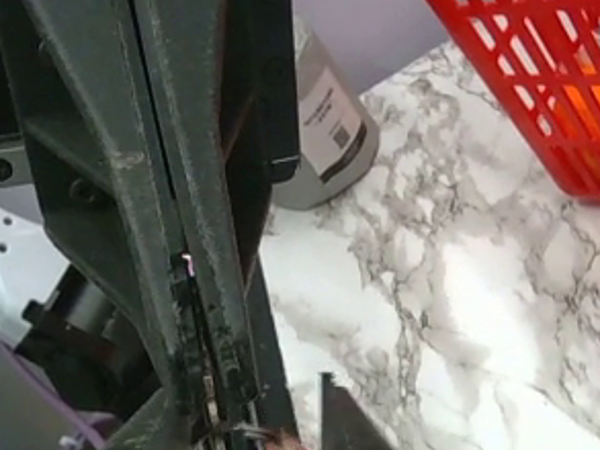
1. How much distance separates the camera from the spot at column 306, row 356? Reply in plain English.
The range from the camera to the spot at column 306, row 356 is 54.2 centimetres.
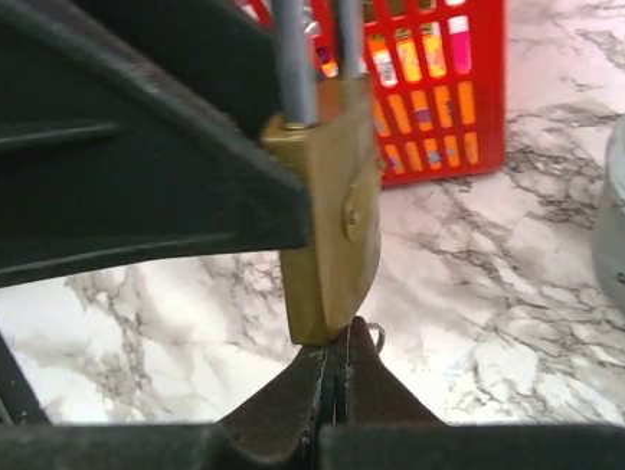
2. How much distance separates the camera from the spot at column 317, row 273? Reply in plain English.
The range from the camera to the spot at column 317, row 273 is 11.2 centimetres.
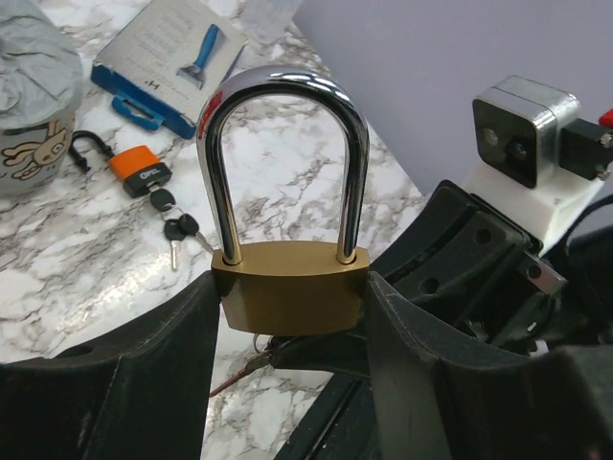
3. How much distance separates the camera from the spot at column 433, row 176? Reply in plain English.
The range from the camera to the spot at column 433, row 176 is 69.1 centimetres.
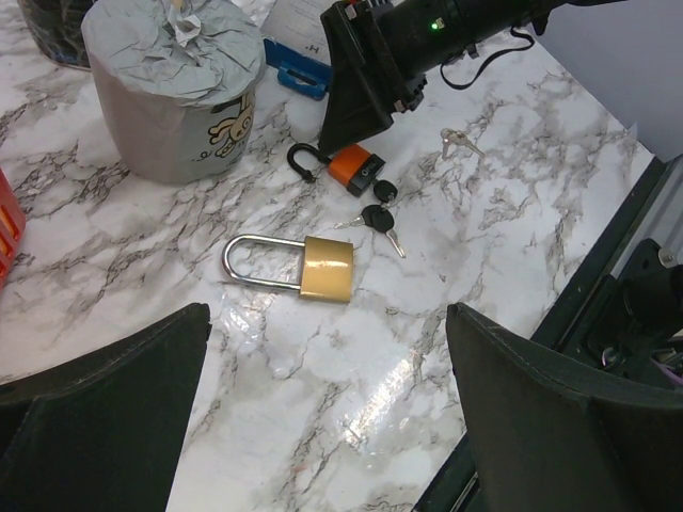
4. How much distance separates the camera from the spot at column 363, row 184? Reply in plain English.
The range from the camera to the spot at column 363, row 184 is 41.0 centimetres.
